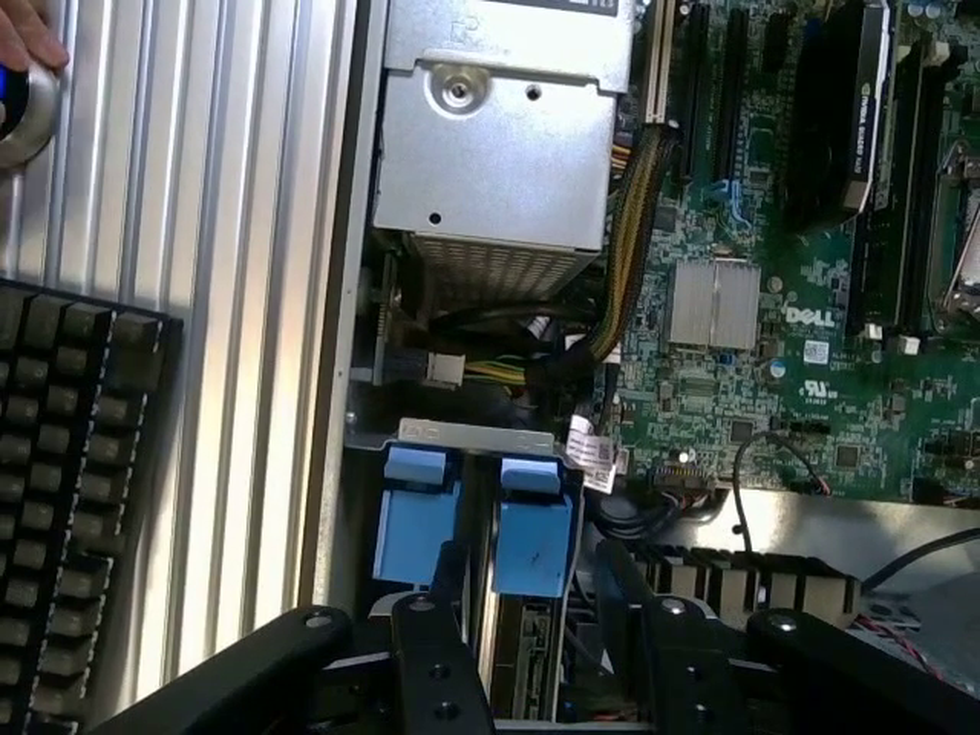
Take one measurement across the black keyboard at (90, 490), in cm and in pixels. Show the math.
True size ≈ 19.9 cm
Endpoints: (90, 300), (90, 692)
Size in pixels = 692 − 300 = 392 px
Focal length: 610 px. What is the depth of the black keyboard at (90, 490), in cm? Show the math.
Depth = focal length × true size / size in pixels = 610 × 19.9 / 392 = 31.0 cm
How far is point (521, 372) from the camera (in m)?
0.242
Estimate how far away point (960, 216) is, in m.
0.317
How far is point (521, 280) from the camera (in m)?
0.216
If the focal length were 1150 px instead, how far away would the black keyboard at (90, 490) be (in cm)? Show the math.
Depth = focal length × true size / size in pixels = 1150 × 19.9 / 392 = 58.4 cm
